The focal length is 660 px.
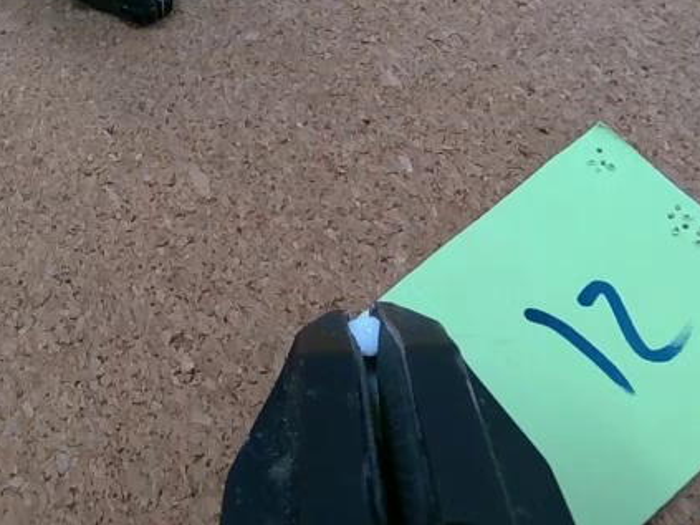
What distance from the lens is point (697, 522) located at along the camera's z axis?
0.095 m

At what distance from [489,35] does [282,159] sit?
6.1cm

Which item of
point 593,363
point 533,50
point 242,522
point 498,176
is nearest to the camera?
point 242,522

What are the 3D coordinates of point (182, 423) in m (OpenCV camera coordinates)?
(-0.026, 0.025, 0.099)

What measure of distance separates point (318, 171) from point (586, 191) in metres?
0.052

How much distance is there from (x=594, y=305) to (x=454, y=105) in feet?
0.173

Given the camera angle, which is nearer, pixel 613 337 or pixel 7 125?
pixel 613 337

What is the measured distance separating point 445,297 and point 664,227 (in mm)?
45

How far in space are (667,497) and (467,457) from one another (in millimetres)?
48

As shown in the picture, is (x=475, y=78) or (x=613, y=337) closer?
(x=613, y=337)

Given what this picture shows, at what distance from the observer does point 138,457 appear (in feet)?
0.315

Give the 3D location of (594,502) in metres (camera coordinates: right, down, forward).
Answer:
(0.035, 0.035, 0.096)

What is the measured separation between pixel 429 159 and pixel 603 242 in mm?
36

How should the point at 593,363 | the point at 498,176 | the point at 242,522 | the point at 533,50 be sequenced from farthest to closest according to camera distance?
1. the point at 533,50
2. the point at 498,176
3. the point at 593,363
4. the point at 242,522

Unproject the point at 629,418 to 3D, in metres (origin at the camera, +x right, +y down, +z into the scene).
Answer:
(0.043, 0.024, 0.103)

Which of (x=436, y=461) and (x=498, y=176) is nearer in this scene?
(x=436, y=461)

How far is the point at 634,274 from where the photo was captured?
11.8 centimetres

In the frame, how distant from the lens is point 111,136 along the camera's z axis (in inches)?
5.23

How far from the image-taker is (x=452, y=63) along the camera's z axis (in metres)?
0.148

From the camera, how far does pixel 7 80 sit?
14.2 cm

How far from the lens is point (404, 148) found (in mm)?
133

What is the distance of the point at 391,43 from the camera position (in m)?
0.152

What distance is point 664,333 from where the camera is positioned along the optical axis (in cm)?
11.2
